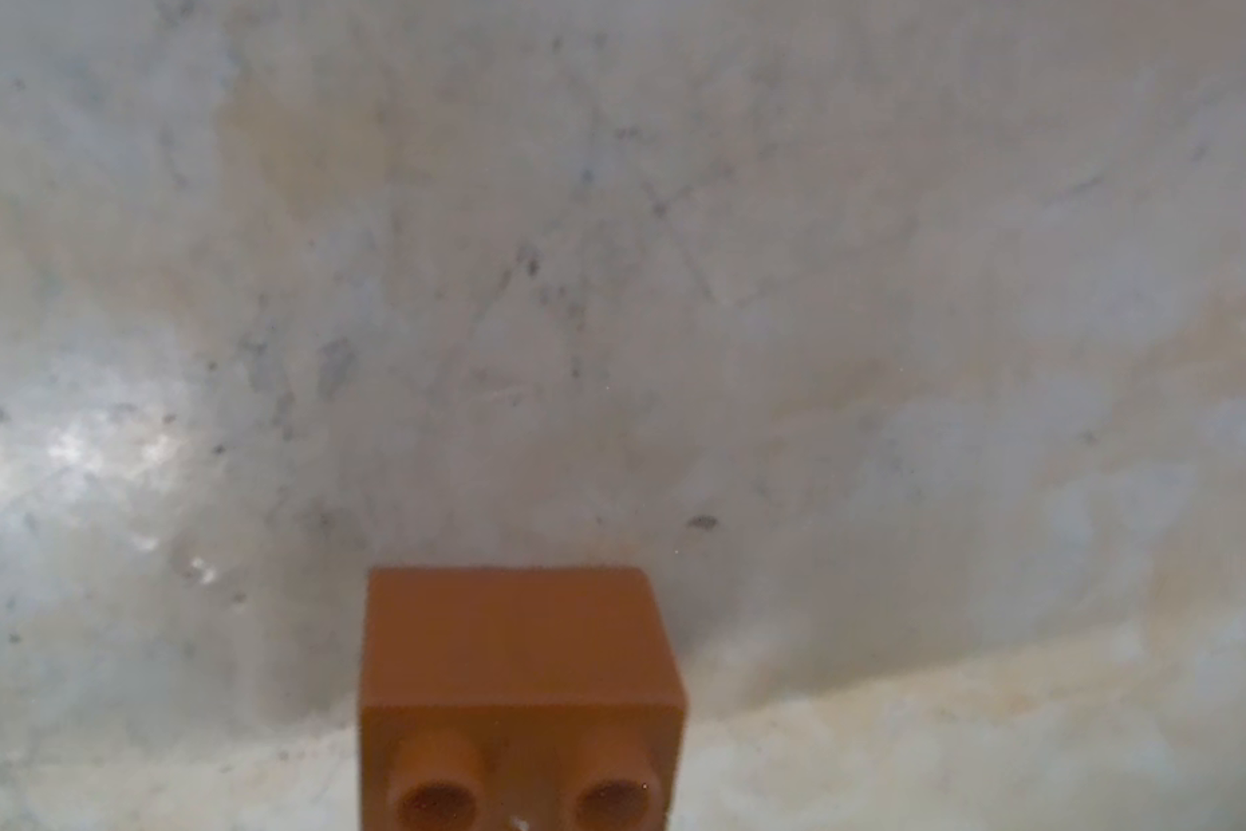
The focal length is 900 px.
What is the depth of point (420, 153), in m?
0.080
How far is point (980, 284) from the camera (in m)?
0.089
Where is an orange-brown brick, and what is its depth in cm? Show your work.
Position in the image: (520, 759)
Endpoints: (359, 765), (678, 765)
Size in pixels = 678 - 359 = 319 px
Actual size: about 3.1 cm
Depth = focal length * actual size / size in pixels = 900 * 3.1 / 319 = 8.7 cm
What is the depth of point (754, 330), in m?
0.090
